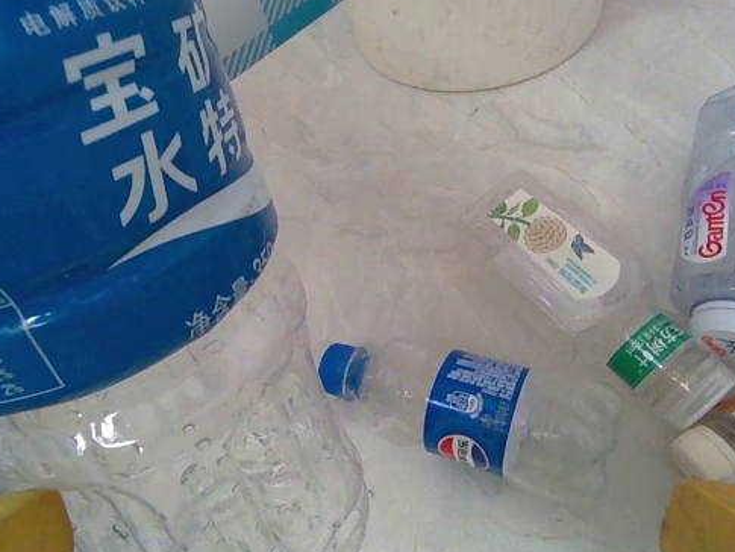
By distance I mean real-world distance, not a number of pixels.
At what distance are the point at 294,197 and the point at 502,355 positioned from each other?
0.679ft

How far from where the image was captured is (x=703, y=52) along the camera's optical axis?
47.5cm

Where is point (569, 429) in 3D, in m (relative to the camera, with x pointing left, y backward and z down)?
(-0.093, -0.274, 0.071)

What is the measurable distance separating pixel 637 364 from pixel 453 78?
28.4 cm

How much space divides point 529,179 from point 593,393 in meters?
0.195

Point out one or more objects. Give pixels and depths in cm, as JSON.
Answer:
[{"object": "small blue-capped bottle", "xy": [478, 413], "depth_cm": 28.3}]

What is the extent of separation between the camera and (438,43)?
462mm

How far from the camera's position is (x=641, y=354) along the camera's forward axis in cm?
30.2

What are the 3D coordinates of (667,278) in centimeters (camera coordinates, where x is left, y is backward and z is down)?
(-18.5, -36.8, 0.2)

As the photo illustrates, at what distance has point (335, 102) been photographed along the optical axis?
1.720ft

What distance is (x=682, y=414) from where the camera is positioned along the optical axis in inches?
11.57

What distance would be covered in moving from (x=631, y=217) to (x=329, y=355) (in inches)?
8.76

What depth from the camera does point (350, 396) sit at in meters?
0.334

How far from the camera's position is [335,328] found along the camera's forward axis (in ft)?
1.287

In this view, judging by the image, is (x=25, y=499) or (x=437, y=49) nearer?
(x=25, y=499)

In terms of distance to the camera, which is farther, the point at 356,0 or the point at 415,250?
the point at 356,0

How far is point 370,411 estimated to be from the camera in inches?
14.02

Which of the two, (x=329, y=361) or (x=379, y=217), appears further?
(x=379, y=217)
